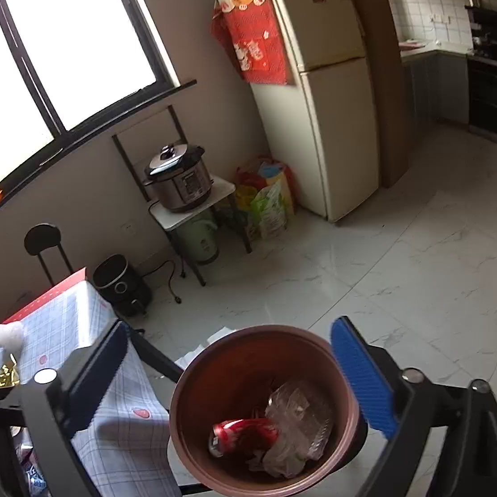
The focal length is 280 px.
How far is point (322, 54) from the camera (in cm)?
93.5
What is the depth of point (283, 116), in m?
1.273
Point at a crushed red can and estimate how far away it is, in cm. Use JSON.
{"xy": [246, 435], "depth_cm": 34.3}
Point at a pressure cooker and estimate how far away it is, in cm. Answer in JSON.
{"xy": [177, 174], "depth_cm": 112.2}
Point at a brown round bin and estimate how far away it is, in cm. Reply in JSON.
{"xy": [232, 379], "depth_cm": 42.1}
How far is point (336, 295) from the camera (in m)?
1.162
